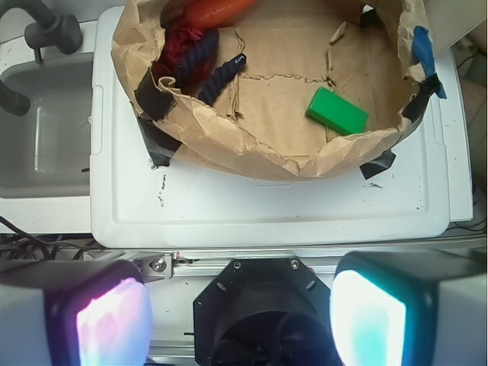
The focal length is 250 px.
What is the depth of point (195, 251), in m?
0.27
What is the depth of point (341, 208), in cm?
27.1
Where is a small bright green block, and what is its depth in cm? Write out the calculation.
Location: (332, 110)
Edges: (311, 99), (363, 128)
Apparent size = √((363 − 311)² + (128 − 99)²) = 60 px
True size ≈ 6.3 cm
Depth = focal length × true size ÷ apparent size = 250 × 6.3 ÷ 60 = 26.2 cm
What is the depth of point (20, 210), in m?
0.31
